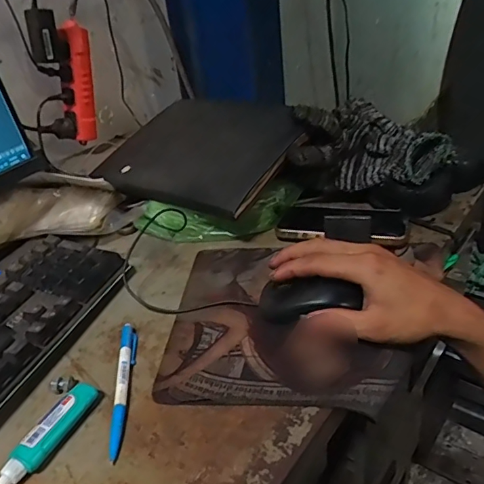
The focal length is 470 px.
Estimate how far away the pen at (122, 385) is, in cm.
39.0
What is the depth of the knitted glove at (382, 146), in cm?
59.2
